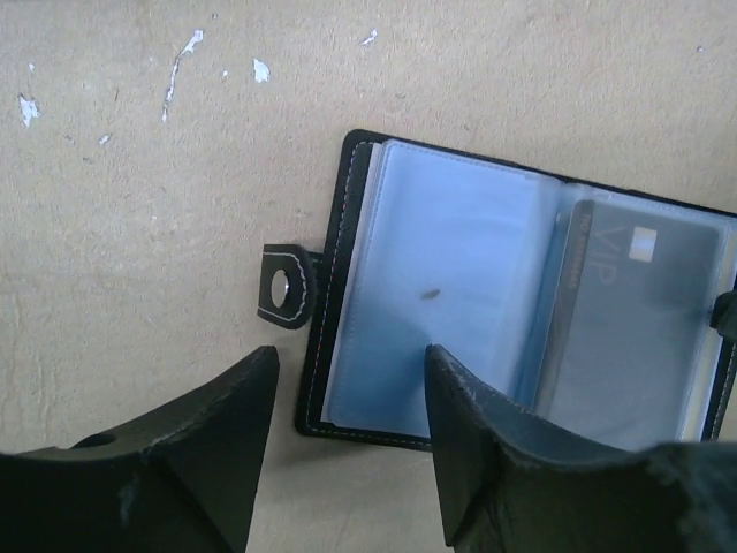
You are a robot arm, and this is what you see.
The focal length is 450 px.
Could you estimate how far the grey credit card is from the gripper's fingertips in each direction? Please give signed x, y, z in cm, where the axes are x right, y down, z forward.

(9.2, -1.5, -0.3)

